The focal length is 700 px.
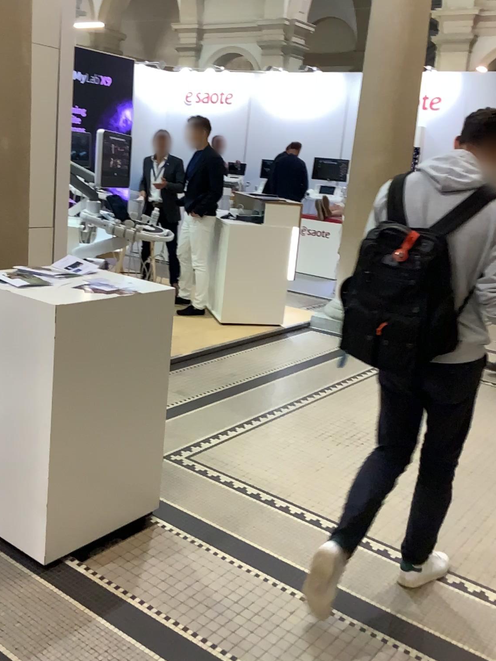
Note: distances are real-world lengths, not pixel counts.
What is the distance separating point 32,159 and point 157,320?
5.25 feet

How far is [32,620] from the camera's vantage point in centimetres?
231

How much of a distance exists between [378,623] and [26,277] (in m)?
1.81

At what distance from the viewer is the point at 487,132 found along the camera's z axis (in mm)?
2325

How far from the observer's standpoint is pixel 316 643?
234cm

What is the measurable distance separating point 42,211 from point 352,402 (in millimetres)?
2261

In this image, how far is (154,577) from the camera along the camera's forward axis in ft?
8.51

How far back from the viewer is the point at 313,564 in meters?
2.35

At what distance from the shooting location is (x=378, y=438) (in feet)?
8.35

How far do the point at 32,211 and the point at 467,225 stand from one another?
258cm

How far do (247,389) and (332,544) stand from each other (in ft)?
7.29

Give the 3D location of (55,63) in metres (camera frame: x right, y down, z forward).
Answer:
(-1.07, -1.49, 3.84)

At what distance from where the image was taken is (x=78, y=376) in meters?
2.50

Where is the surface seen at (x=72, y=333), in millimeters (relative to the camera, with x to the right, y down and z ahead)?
(-611, 11, 2428)

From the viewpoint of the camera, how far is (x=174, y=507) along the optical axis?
309 centimetres

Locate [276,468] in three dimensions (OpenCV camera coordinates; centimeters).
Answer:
(14, 70, 359)

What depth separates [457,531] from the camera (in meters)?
3.18

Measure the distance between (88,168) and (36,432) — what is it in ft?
8.27
